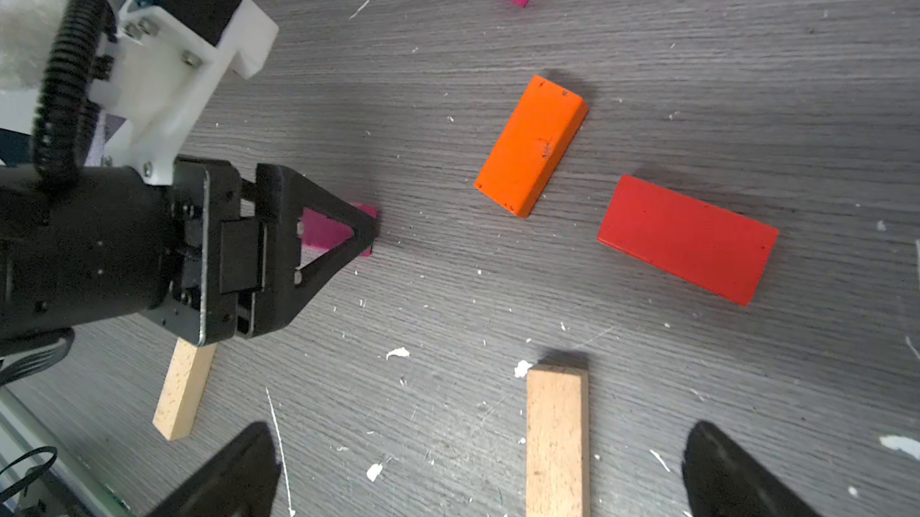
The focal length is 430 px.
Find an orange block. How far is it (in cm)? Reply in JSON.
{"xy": [531, 143], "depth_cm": 20.5}
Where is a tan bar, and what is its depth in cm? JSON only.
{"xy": [557, 466], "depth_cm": 17.7}
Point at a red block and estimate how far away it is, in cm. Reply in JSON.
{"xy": [688, 239], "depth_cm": 16.8}
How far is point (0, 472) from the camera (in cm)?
40.2
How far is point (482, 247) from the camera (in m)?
0.225
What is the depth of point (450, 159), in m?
0.242
